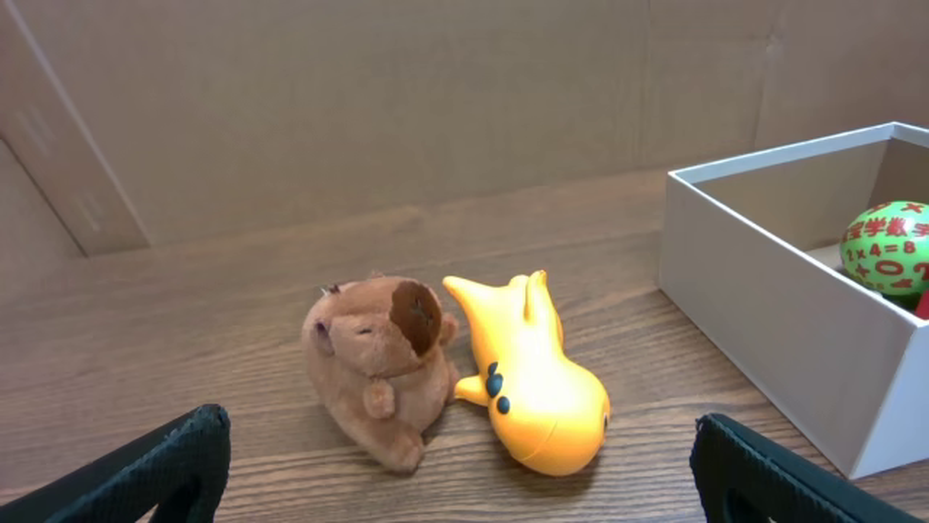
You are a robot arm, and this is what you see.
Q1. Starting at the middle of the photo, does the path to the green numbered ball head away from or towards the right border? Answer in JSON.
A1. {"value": "towards"}

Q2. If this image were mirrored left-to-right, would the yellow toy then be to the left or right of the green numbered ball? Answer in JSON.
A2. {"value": "right"}

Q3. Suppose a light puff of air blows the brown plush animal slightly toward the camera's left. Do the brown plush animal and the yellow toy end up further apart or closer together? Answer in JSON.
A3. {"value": "further apart"}

